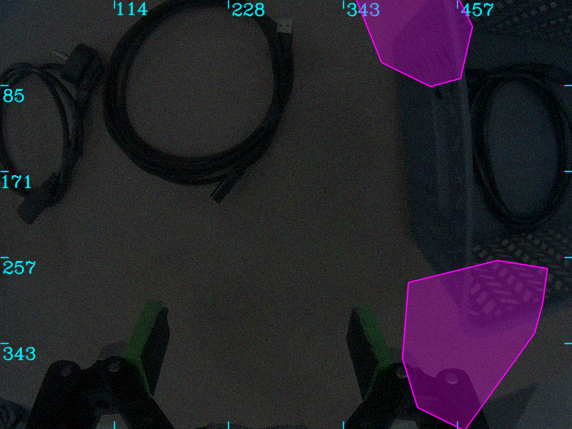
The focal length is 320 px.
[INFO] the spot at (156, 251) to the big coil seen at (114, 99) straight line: 14.9 cm
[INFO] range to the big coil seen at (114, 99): 24.7 cm
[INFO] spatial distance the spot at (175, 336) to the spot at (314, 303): 15.7 cm
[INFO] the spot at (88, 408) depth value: 7.7 cm
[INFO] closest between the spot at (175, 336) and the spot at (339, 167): the spot at (339, 167)
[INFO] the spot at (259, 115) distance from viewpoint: 25.9 cm
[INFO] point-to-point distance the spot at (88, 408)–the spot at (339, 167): 24.5 cm
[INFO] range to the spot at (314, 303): 31.1 cm
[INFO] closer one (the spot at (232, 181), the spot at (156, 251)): the spot at (232, 181)
